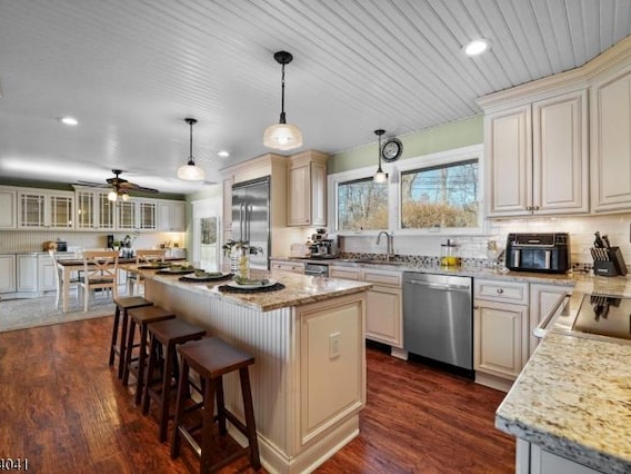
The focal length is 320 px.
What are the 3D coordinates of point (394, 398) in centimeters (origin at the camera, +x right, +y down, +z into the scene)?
(60, 122, 242)

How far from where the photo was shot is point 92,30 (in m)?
1.97

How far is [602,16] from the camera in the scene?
181cm

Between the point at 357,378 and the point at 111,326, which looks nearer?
the point at 357,378

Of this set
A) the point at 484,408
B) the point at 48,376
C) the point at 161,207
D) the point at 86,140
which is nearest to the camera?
the point at 484,408

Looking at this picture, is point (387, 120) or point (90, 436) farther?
point (387, 120)

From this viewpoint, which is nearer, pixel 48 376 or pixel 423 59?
pixel 423 59

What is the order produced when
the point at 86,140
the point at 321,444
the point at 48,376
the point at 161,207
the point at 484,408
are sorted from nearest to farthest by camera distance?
1. the point at 321,444
2. the point at 484,408
3. the point at 48,376
4. the point at 86,140
5. the point at 161,207

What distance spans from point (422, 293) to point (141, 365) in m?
2.38

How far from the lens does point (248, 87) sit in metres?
2.69

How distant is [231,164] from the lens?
5452mm

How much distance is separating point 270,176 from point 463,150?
105 inches

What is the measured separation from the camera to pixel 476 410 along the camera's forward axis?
2250 mm

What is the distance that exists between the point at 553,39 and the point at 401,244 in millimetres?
2359

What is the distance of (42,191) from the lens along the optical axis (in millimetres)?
6972

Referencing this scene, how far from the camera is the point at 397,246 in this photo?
3.94 metres

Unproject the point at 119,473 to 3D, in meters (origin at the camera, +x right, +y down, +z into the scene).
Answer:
(-1.02, 1.23, 1.71)

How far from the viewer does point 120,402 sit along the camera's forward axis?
244 cm

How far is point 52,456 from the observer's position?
1.84 m

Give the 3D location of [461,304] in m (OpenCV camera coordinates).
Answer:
(1.24, 0.57, 2.69)

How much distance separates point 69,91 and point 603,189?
4289 mm

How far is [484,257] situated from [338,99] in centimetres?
214

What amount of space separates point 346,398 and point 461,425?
0.81 m
